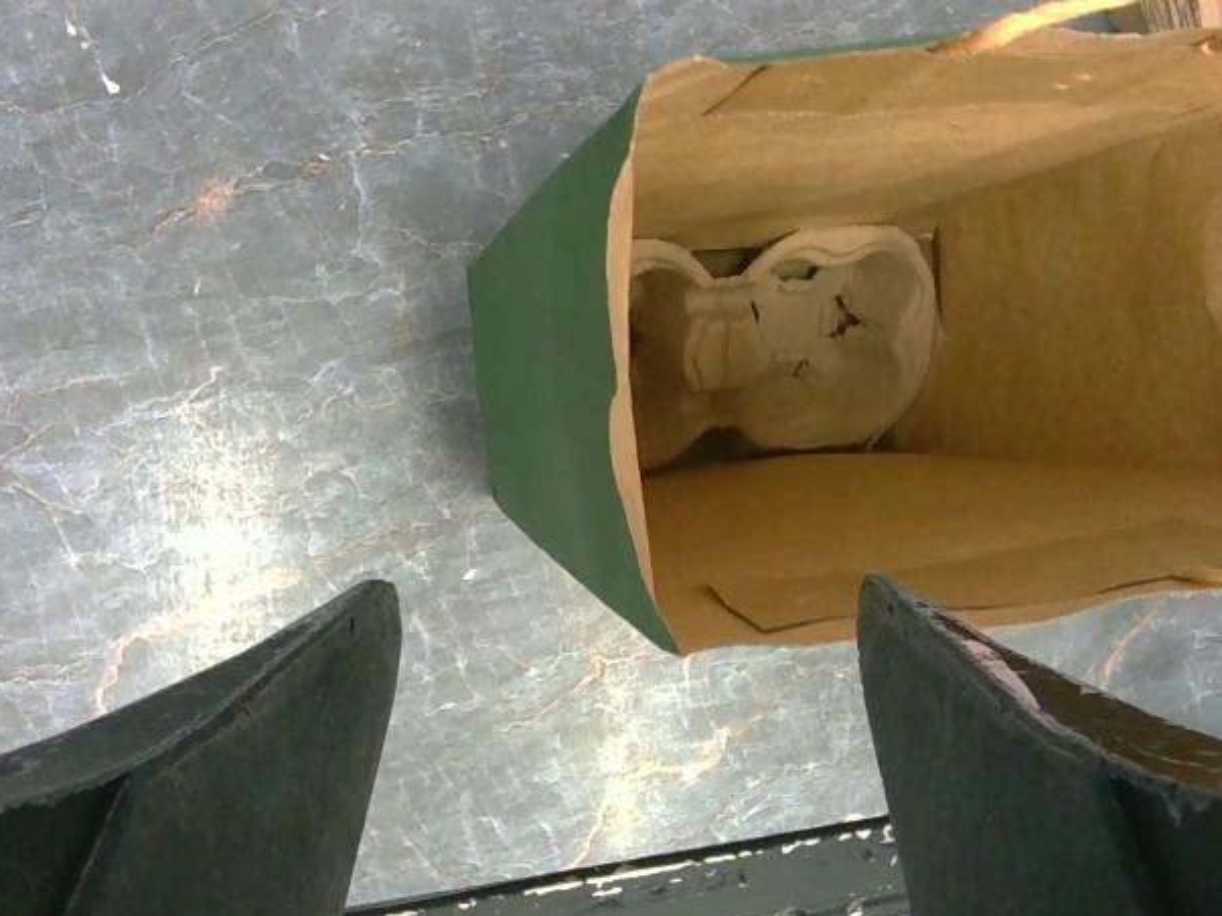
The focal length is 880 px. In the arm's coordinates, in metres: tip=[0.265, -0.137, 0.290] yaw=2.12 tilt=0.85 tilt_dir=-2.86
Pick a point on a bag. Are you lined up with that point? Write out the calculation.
Bag: pixel (1174, 193)
Spot straight below the gripper: (462, 487)
Gap right in the picture ≈ 0.219 m
Gap up in the picture ≈ 0.105 m
Picture right, in the arm's axes = (cos(yaw), sin(yaw)) = (cos(2.12), sin(2.12)) = (-0.522, 0.853)
Picture up, in the arm's axes = (-sin(yaw), cos(yaw)) = (-0.853, -0.522)
Move = gap right * picture right + gap up * picture up = 0.219 * (-0.522, 0.853) + 0.105 * (-0.853, -0.522) = (-0.204, 0.132) m
New position = tip + move = (0.265, -0.137) + (-0.204, 0.132) = (0.061, -0.005) m
Distance to move = sqrt((-0.204)^2 + 0.132^2) = 0.243 m
Lined up (within 0.02 m)? 0.243 >= 0.02, so no
